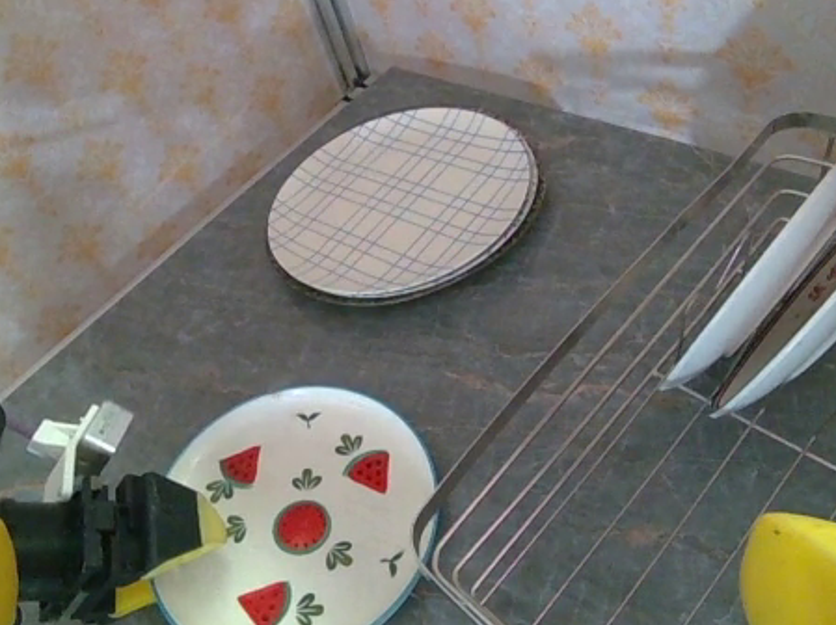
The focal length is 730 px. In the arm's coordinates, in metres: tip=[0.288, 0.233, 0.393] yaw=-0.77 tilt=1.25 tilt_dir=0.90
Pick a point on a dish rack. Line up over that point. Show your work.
Dish rack: pixel (602, 506)
Spot straight below the gripper: below the image
Gap right in the image: about 0.041 m
Gap up in the image: about 0.185 m
Image right, in the arm's axes = (cos(yaw), sin(yaw)) = (cos(-0.77), sin(-0.77)) = (0.718, -0.696)
Image up, in the arm's axes = (-sin(yaw), cos(yaw)) = (0.696, 0.718)
Move = gap right * image right + gap up * image up = 0.041 * (0.718, -0.696) + 0.185 * (0.696, 0.718) = (0.158, 0.104) m
Target = tip + move = (0.288, 0.233) + (0.158, 0.104) = (0.446, 0.337) m
Length of the move = sqrt(0.158^2 + 0.104^2) = 0.189 m
Lined up to begin with (within 0.02 m)? 0.189 >= 0.02, so no
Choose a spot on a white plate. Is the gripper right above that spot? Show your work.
White plate: pixel (324, 482)
Spot straight below the gripper: below the image
Gap right in the image: about -0.146 m
Gap up in the image: about 0.226 m
Image right, in the arm's axes = (cos(yaw), sin(yaw)) = (cos(-0.77), sin(-0.77)) = (0.718, -0.696)
Image up, in the arm's axes = (-sin(yaw), cos(yaw)) = (0.696, 0.718)
Move = gap right * image right + gap up * image up = -0.146 * (0.718, -0.696) + 0.226 * (0.696, 0.718) = (0.052, 0.264) m
Target = tip + move = (0.288, 0.233) + (0.052, 0.264) = (0.340, 0.497) m
Length of the move = sqrt(0.052^2 + 0.264^2) = 0.269 m
Lined up (within 0.02 m)? 0.269 >= 0.02, so no
